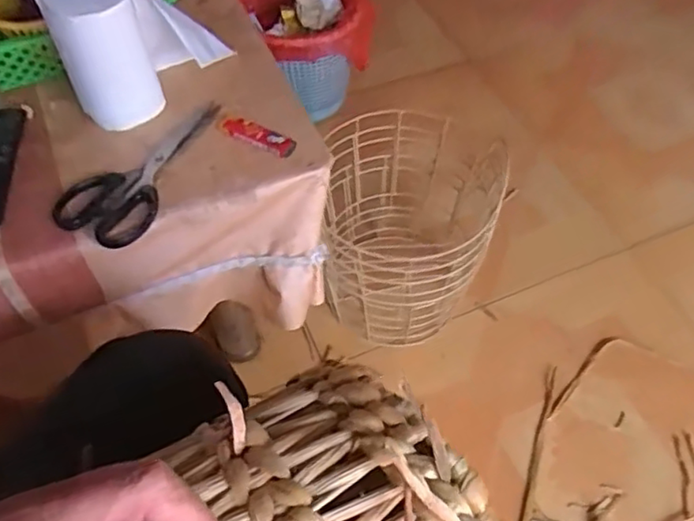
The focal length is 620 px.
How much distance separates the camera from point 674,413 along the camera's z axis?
89.2cm

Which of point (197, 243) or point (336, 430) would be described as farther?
point (197, 243)

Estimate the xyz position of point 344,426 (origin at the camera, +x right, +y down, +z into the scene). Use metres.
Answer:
(-0.001, 0.086, 0.321)

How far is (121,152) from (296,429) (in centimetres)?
40.0

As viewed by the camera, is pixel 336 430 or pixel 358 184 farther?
pixel 358 184

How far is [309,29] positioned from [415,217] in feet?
1.309

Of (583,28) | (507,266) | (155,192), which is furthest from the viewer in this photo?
(583,28)

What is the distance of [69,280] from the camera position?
1.874ft

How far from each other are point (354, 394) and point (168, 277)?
0.342 metres

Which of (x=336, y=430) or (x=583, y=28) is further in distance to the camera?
(x=583, y=28)

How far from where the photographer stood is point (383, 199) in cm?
101.2

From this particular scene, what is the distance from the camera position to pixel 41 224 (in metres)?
0.564

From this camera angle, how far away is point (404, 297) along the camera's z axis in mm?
821

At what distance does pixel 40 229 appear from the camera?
1.844 feet

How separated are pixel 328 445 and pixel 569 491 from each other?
64.9 centimetres

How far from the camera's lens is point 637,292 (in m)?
1.013

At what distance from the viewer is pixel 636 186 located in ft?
3.902

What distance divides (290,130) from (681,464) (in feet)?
2.361

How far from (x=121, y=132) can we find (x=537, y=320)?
68.4 cm

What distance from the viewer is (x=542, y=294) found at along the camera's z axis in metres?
1.019

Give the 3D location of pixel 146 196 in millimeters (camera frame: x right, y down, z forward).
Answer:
(-180, -58, 573)

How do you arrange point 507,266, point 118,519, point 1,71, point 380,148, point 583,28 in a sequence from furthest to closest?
1. point 583,28
2. point 507,266
3. point 380,148
4. point 1,71
5. point 118,519

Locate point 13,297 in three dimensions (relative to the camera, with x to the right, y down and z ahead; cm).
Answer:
(-28.9, 3.2, 56.1)
